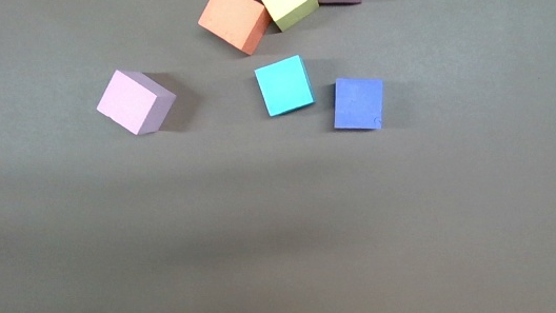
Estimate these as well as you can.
<question>Give me the range from the camera to the orange block at (236, 18).</question>
<answer>0.494 m</answer>
<question>Does the blue block at (283, 79) stretch wider than 0.1 m? True or false?</question>
<answer>False</answer>
<question>What's the 3D distance the pink block at (133, 100) to the orange block at (236, 18)?</question>
<answer>0.168 m</answer>
<question>What distance is the pink block at (133, 100) from the camera at?</question>
<answer>0.516 m</answer>
<question>Need depth of the blue block at (283, 79) from the camera.</question>
<answer>0.509 m</answer>
